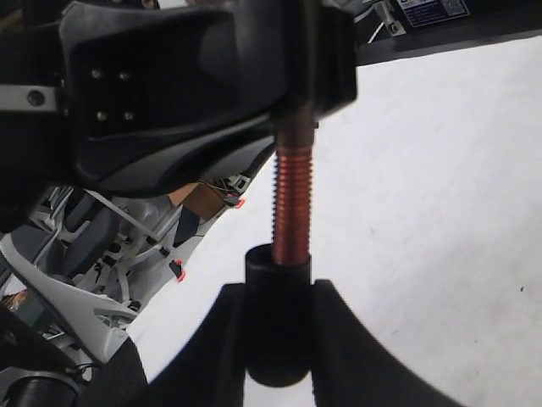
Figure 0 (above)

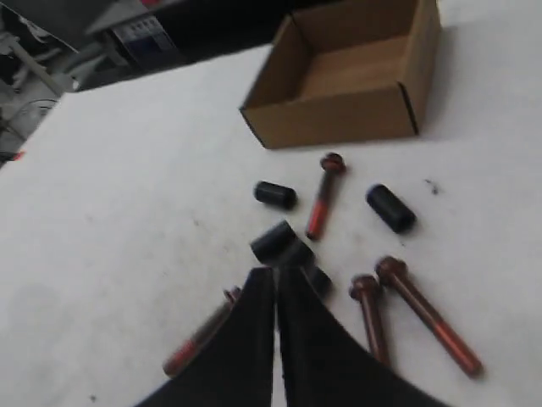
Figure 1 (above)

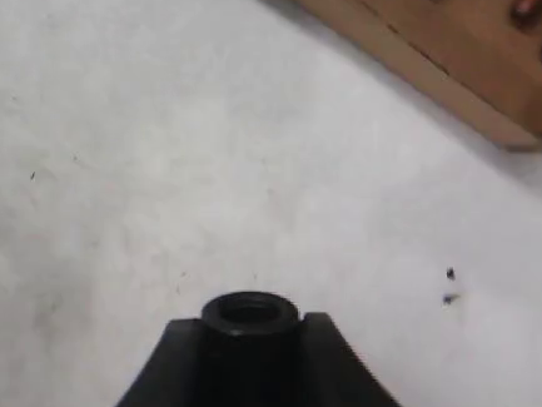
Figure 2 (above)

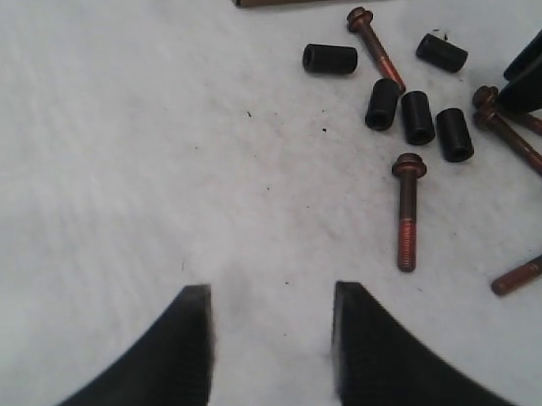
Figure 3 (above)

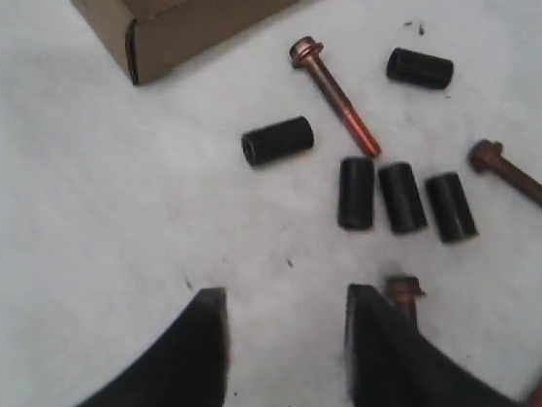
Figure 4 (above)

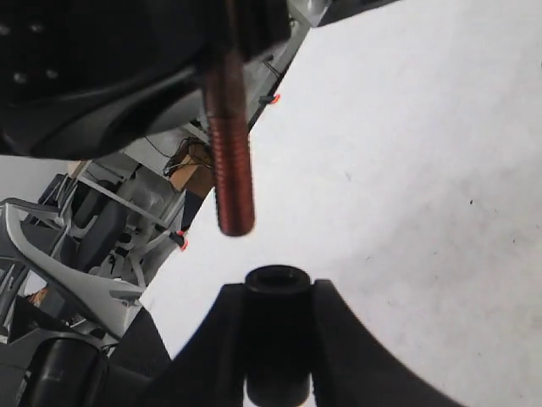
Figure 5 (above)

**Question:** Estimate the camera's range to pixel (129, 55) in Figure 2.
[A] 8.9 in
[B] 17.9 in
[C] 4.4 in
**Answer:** [A]

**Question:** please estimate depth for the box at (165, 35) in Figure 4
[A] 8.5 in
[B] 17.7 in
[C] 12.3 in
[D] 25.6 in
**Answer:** [A]

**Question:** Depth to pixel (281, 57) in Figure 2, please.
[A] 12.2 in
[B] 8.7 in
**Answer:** [B]

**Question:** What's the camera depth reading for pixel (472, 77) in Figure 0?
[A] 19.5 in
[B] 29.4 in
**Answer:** [A]

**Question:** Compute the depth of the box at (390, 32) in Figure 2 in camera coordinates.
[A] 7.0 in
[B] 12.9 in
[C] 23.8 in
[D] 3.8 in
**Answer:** [A]

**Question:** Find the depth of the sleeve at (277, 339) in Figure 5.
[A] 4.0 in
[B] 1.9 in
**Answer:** [A]

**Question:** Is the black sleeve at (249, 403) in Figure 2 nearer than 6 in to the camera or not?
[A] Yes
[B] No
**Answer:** [A]

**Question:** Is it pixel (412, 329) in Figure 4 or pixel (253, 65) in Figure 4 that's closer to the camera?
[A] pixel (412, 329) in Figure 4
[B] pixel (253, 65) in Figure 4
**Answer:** [A]

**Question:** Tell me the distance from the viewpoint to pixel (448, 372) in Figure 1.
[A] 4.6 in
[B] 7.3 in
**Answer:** [B]

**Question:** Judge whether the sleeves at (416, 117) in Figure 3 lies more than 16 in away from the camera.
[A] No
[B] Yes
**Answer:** [A]

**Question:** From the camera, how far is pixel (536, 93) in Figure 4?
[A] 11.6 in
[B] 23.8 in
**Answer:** [A]

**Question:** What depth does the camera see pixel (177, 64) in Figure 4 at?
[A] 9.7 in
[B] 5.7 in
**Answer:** [A]

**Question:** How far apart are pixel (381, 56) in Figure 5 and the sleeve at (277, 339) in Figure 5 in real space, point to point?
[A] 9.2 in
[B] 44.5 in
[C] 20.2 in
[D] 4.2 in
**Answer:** [C]

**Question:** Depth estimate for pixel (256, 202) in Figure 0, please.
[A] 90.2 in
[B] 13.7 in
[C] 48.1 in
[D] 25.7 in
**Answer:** [D]

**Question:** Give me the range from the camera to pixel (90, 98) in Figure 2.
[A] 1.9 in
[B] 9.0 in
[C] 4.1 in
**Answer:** [B]

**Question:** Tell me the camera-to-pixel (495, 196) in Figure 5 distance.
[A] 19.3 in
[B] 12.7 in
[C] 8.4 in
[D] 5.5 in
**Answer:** [B]

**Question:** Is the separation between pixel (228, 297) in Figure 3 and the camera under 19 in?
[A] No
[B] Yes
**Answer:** [B]

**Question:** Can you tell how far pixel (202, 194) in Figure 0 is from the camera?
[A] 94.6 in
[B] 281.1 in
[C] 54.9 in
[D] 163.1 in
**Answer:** [A]

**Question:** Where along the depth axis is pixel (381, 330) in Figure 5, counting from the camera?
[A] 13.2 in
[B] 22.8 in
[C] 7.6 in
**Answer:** [A]

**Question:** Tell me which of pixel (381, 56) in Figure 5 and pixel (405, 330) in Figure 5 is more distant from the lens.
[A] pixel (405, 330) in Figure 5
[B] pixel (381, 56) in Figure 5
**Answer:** [B]

